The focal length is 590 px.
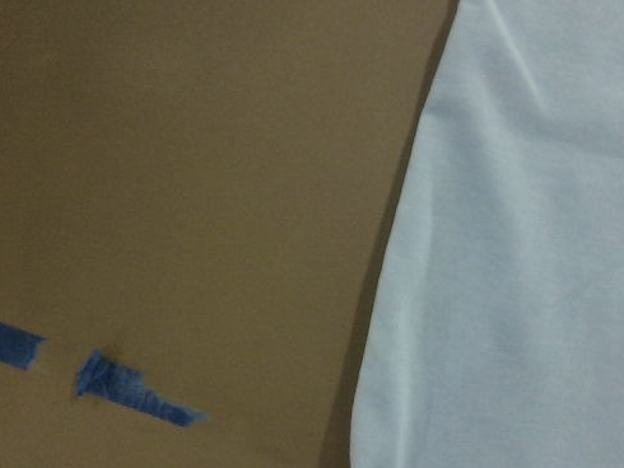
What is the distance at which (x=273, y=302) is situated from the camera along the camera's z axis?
0.530 ft

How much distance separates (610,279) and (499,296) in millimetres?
30

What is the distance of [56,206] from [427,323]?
10.7cm

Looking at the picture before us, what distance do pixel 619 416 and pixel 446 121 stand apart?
9.2 cm

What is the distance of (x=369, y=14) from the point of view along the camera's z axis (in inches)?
6.39

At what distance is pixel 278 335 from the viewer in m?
0.161

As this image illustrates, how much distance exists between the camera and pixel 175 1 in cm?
16.5

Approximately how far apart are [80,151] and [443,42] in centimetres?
10.4

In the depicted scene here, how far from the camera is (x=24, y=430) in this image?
0.538 feet

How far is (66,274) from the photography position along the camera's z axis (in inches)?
6.49

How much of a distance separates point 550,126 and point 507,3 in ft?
0.117

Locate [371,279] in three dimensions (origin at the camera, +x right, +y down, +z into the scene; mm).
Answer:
(16, 12, 160)

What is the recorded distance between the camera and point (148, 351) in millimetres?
163

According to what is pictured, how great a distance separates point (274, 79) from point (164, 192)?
0.043 meters

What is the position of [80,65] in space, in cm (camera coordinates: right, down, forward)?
(-6.4, -4.7, 16.6)

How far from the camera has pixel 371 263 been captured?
16.0cm

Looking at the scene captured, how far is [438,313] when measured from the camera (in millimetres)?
159

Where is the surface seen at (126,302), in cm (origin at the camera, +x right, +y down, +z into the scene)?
(-5.1, 1.9, 16.4)
